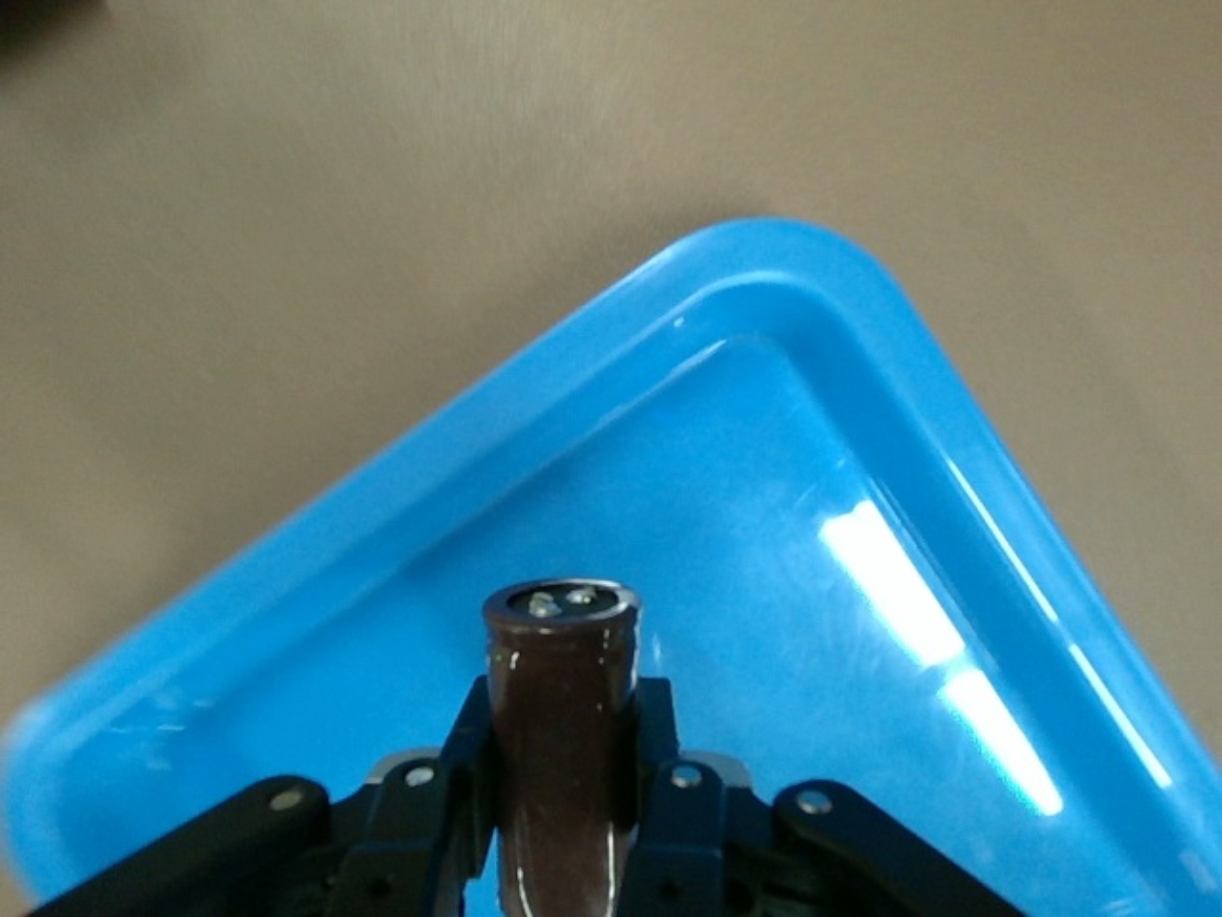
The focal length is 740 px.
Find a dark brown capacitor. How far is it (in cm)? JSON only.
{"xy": [562, 635], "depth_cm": 12.7}
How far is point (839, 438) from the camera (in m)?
0.189
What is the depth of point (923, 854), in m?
0.098
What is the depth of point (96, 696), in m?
0.183
